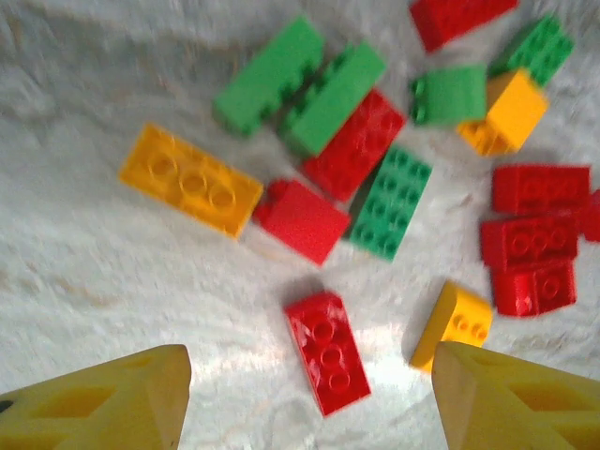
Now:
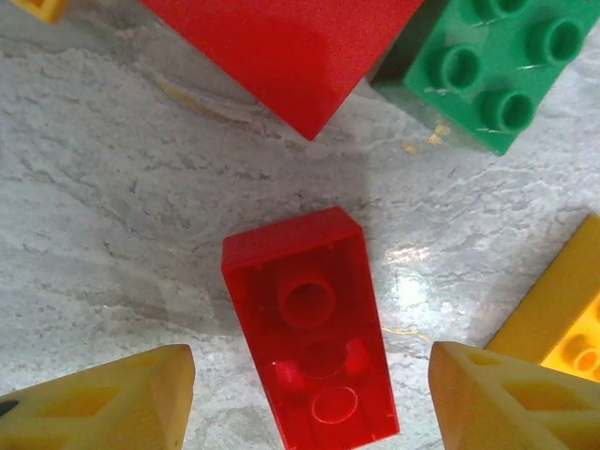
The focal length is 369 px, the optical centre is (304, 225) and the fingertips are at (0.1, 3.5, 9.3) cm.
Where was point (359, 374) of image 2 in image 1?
[349, 363]
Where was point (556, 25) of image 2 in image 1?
[398, 215]
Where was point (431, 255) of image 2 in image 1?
[375, 307]
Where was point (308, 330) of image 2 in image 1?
[324, 343]
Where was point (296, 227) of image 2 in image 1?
[314, 300]
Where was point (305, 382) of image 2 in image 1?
[325, 370]
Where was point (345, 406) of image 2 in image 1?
[344, 382]
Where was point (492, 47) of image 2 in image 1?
[378, 223]
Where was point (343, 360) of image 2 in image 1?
[341, 356]
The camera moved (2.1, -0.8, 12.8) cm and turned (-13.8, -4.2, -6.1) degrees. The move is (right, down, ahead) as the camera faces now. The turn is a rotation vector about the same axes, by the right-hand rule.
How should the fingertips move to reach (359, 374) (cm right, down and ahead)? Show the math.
In image 1: (349, 363)
Lens distortion: small
Without the rotation = (349, 363) rotated by (13.8, 4.2, 6.1) degrees = (364, 274)
Parallax in y = 274 − 374 = -100 px
Pixels from centre = 274 − 225 = 49 px
Depth = (focal length × move down − pixels from centre × move ahead) / parallax = (369 × (-0.8) − 49 × 12.8) / (-100) = (-295.2 − 627.2) / (-100) = -922.4 / (-100) = 9.2 cm
Right of the camera = (x − centre x) × depth / focal length = (359 − 304) × 9.2 / 369 = 1.4 cm
Down from the camera = (y − centre y) × depth / focal length = (374 − 225) × 9.2 / 369 = 3.7 cm
Offset = (right, down, depth) − fingertips = (1.4, 3.7, 9.2) − (0.1, 3.5, 9.3) = (1.3, 0.2, -0.1) cm
If I closed now, would that point be between the fingertips? yes
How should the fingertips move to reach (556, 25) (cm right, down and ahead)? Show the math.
In image 1: (398, 215)
Lens distortion: small
Without the rotation = (398, 215) rotated by (13.8, 4.2, 6.1) degrees = (437, 135)
Parallax in x = 437 − 556 = -119 px
Pixels from centre = 437 − 304 = 133 px
Depth = (focal length × move right − pixels from centre × move ahead) / parallax = (369 × 2.1 − 133 × 12.8) / (-119) = (774.9 − 1702.4) / (-119) = -927.5 / (-119) = 7.8 cm
Right of the camera = (x − centre x) × depth / focal length = (556 − 304) × 7.8 / 369 = 5.3 cm
Down from the camera = (y − centre y) × depth / focal length = (25 − 225) × 7.8 / 369 = -4.2 cm
Offset = (right, down, depth) − fingertips = (5.3, -4.2, 7.8) − (0.1, 3.5, 9.3) = (5.2, -7.7, -1.5) cm
If I closed now, would that point be between the fingertips? no
